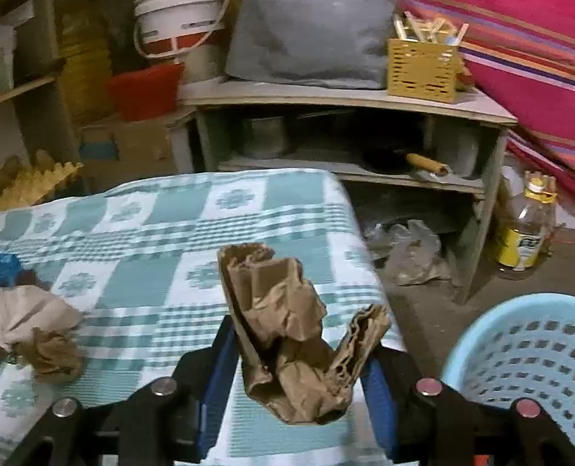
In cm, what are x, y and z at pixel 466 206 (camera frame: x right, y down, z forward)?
(49.9, -7.3, 86.5)

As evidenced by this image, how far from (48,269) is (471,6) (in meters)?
1.150

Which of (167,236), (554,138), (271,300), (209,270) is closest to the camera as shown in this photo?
(271,300)

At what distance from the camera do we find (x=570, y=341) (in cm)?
23.6

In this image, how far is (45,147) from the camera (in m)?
0.812

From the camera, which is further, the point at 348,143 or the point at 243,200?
the point at 348,143

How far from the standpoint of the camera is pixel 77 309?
290mm

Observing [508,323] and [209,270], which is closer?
[508,323]

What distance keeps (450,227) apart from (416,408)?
98.6 centimetres

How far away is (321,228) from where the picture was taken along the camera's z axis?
38.0 centimetres

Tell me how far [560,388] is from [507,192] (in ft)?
2.874

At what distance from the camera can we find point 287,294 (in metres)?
0.100

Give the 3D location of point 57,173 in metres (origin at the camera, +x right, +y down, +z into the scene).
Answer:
(-0.619, -0.158, 0.765)

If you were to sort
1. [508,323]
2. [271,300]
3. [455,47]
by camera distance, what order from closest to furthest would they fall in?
[271,300] → [508,323] → [455,47]

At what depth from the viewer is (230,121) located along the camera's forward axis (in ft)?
2.976

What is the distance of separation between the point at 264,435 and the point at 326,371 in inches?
5.16

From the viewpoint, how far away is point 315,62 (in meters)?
0.754

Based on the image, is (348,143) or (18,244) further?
(348,143)

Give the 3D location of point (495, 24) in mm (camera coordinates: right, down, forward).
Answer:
(608, -615, 733)

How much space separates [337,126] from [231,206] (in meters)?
0.678

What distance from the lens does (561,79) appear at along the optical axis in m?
0.744

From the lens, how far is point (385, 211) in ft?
3.222

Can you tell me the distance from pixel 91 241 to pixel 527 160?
126.7 cm
